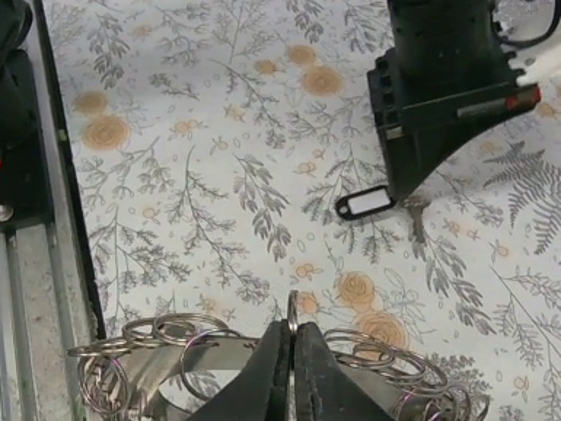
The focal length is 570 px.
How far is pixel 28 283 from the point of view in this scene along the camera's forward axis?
0.414 meters

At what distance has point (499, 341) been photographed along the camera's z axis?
15.47 inches

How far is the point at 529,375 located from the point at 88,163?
1.239ft

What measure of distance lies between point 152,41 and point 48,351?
1.056 feet

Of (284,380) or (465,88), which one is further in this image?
(465,88)

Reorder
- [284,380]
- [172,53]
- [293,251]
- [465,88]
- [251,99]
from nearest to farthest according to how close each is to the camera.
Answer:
[284,380]
[465,88]
[293,251]
[251,99]
[172,53]

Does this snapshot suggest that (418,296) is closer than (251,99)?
Yes

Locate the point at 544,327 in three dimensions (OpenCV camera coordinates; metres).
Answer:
(0.191, 0.084, 0.400)

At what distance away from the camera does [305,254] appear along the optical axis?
17.05 inches

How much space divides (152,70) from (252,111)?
107mm

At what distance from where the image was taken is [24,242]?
1.428 feet

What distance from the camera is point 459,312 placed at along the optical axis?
40.6 centimetres

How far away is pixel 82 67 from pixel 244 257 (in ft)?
0.847

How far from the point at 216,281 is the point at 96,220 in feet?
0.359

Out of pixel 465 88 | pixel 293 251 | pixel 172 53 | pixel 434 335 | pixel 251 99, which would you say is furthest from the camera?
pixel 172 53

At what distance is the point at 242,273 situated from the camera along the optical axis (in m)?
0.422

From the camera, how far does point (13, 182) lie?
1.493 feet

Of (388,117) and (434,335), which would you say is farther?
(434,335)

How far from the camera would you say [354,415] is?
83 millimetres

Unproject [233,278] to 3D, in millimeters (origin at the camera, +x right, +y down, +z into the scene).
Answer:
(-34, 51, 419)

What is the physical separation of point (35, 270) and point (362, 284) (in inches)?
9.45

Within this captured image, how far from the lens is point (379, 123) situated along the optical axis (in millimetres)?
377

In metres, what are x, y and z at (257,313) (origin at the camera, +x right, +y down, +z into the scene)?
(-0.016, 0.074, 0.403)
